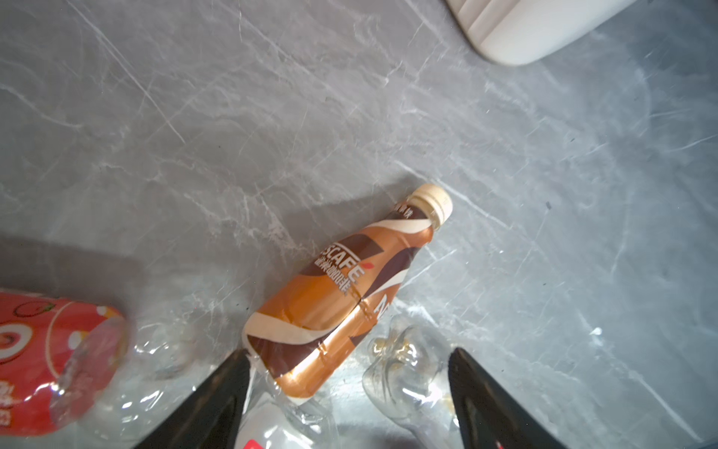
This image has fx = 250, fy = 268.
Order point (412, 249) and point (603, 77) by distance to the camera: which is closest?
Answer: Point (412, 249)
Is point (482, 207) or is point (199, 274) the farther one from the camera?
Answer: Point (482, 207)
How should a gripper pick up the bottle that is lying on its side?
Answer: Close the fingers gently across the narrow width of its body and lift without squeezing hard.
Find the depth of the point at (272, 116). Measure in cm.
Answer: 20.0 cm
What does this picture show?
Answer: A brown bottle with a pale cap lies on a grey marbled surface among clear plastic items and a red item, with dark gripper fingers at the bottom edge and part of a white object at the top.
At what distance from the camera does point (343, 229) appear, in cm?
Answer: 20.5 cm
